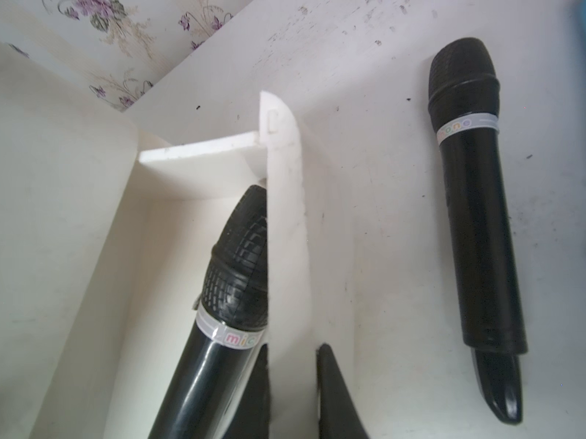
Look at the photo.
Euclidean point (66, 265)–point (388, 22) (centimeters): 34
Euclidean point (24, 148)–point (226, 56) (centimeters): 34
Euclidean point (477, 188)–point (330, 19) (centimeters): 26
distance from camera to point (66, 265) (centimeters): 12
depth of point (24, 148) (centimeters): 11
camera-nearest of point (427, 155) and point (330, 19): point (427, 155)
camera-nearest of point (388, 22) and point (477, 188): point (477, 188)
